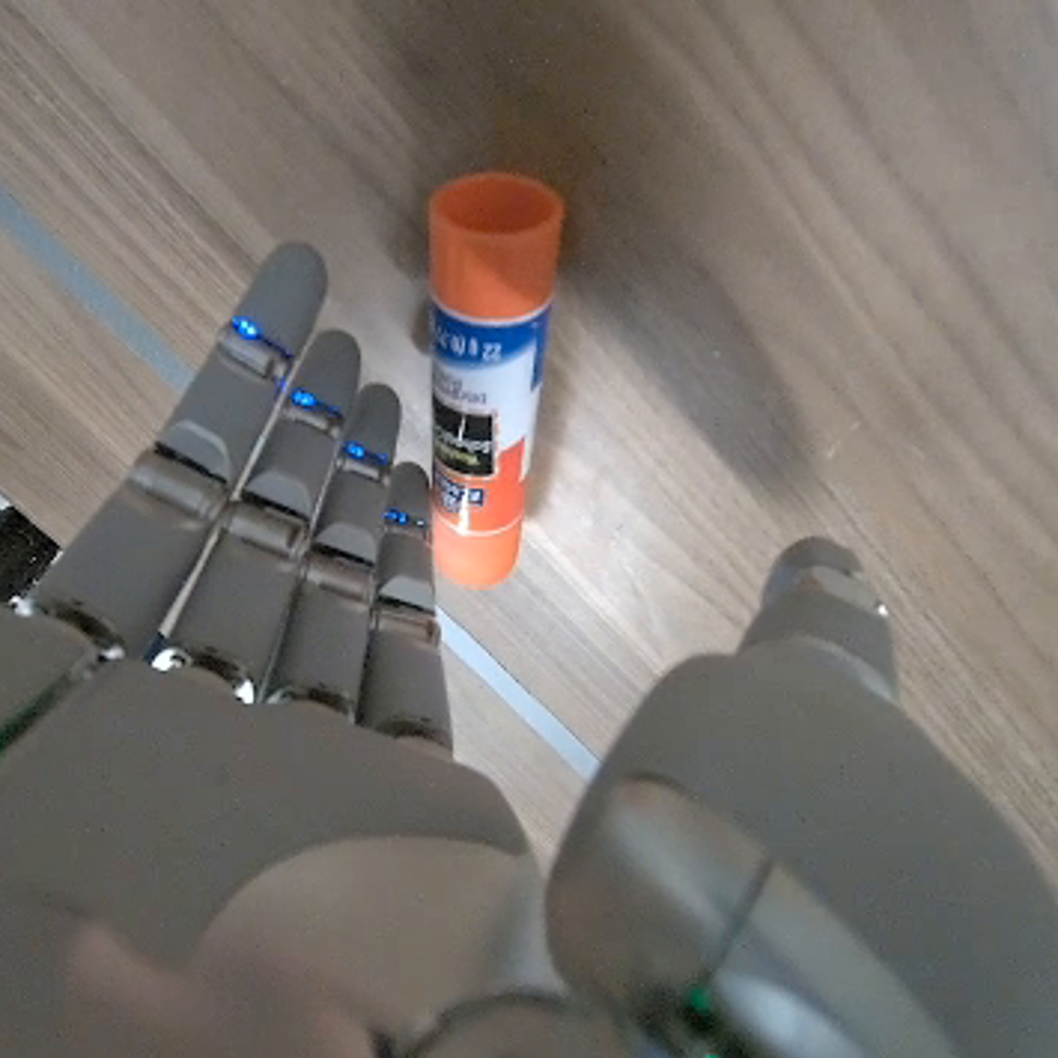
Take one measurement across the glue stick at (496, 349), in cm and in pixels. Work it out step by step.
Real size ≈ 9.4 cm
Edge pixels: (496, 174), (496, 582)
Size in pixels = 582 - 174 = 408 px
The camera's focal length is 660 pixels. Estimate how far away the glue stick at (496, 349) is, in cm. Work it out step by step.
Distance = focal length × real size / size in pixels = 660 × 9.4 / 408 = 15.2 cm
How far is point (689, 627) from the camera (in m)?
0.204
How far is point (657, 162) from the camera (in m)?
0.125
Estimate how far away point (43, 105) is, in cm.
18.9
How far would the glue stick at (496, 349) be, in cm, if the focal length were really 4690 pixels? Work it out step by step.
Distance = focal length × real size / size in pixels = 4690 × 9.4 / 408 = 108.1 cm
